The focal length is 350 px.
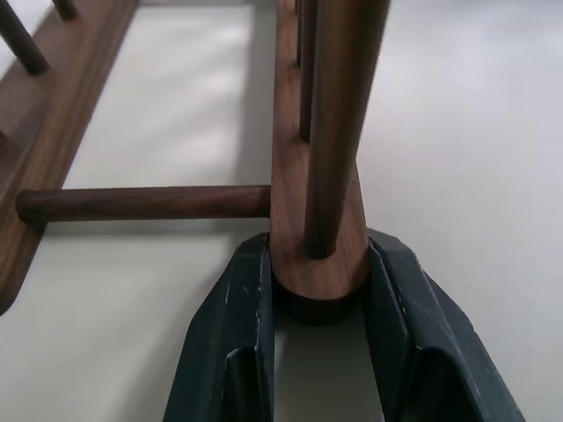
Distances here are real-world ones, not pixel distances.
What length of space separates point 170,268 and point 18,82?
103 mm

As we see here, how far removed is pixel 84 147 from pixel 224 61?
76 mm

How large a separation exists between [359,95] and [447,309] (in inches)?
1.69

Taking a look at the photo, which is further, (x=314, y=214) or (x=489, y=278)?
(x=489, y=278)

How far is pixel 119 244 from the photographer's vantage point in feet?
0.357

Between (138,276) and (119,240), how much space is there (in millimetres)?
14

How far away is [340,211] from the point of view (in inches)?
2.81

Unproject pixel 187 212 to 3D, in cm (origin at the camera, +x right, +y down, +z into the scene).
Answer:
(-2.8, 0.0, 10.4)

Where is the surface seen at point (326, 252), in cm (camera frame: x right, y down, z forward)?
(1.0, 1.0, 8.1)

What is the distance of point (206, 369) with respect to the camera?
58 mm

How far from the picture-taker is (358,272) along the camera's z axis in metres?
0.079

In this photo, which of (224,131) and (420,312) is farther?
(224,131)

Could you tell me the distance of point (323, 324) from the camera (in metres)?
0.089

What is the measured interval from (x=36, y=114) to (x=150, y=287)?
7.9cm

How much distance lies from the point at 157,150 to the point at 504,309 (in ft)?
0.422

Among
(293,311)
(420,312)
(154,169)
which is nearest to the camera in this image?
(420,312)

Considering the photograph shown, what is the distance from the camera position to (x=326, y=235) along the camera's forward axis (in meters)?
0.076

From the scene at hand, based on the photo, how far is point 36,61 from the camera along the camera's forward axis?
0.453 feet

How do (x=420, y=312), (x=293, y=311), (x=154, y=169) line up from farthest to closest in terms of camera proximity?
1. (x=154, y=169)
2. (x=293, y=311)
3. (x=420, y=312)

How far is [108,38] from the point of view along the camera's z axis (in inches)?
6.47

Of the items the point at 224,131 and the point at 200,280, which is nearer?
the point at 200,280

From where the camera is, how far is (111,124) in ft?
0.480

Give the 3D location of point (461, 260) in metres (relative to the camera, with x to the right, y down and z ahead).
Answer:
(0.054, 0.015, 0.104)
